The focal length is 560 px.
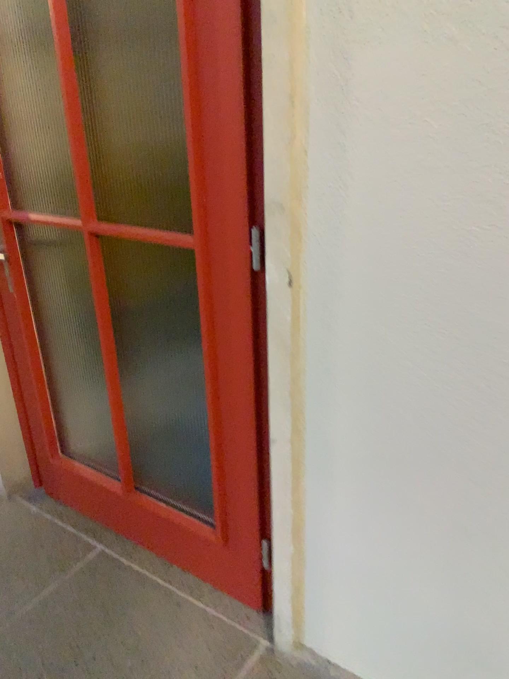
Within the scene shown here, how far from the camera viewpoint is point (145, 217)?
3.10 metres

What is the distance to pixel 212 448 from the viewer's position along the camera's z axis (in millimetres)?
1516

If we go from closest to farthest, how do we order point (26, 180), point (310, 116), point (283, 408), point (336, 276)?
point (310, 116) < point (336, 276) < point (283, 408) < point (26, 180)

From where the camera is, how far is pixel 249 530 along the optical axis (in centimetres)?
156

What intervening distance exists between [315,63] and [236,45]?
0.71 feet

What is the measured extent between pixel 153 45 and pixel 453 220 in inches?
99.8

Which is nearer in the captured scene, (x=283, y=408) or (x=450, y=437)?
(x=450, y=437)

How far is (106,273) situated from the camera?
9.70 feet

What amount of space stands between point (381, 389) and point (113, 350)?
182 cm

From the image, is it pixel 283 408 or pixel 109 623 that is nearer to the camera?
pixel 283 408

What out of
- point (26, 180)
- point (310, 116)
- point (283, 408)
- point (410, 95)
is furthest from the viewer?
point (26, 180)

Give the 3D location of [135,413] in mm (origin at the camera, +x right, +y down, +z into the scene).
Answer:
(-518, 358, 2465)

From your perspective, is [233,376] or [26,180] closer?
[233,376]

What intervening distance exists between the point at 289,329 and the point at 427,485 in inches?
16.1

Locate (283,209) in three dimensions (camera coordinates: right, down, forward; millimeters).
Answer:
(56, -227, 1043)

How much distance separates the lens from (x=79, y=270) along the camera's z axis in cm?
207

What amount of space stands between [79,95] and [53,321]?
35.9 inches

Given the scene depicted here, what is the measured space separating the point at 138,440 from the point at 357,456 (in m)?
1.42

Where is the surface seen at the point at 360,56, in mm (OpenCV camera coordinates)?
(172, -443, 902)

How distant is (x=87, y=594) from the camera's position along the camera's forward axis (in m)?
1.75

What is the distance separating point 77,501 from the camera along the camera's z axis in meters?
2.10

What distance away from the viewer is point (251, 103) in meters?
1.12

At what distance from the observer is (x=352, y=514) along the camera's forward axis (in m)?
1.24
